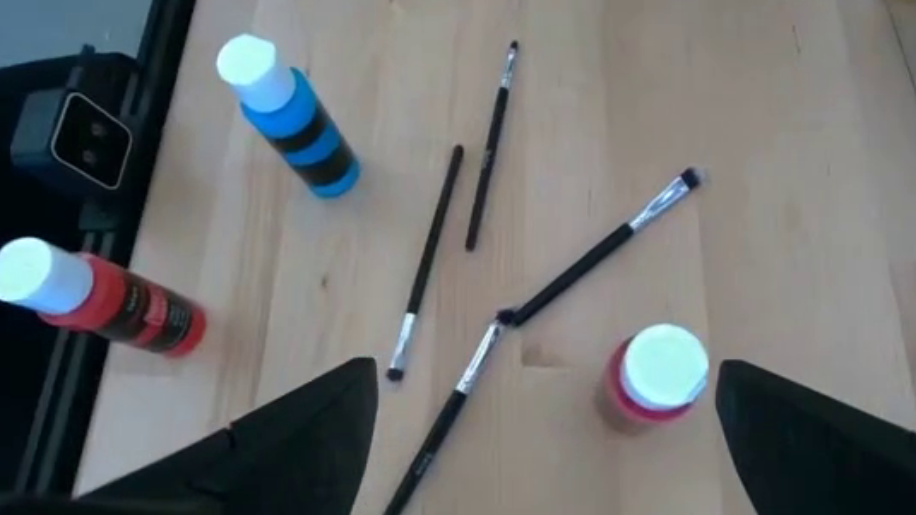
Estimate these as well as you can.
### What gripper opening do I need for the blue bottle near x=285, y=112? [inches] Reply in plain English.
The blue bottle near x=285, y=112 is approximately 1.2 in in width.

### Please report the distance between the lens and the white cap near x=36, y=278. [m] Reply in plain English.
In this image, the depth of the white cap near x=36, y=278 is roughly 0.216 m.

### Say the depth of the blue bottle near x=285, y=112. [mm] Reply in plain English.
The z-distance from the camera to the blue bottle near x=285, y=112 is 256 mm.

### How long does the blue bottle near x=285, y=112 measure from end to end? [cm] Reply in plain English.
Based on the photo, the length of the blue bottle near x=285, y=112 is estimated at 10.1 cm.

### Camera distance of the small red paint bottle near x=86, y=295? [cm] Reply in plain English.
From where the picture was taken, the small red paint bottle near x=86, y=295 is about 23.4 cm away.

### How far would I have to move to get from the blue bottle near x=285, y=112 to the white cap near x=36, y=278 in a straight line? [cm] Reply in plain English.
The distance separating the blue bottle near x=285, y=112 and the white cap near x=36, y=278 is roughly 12.0 cm.

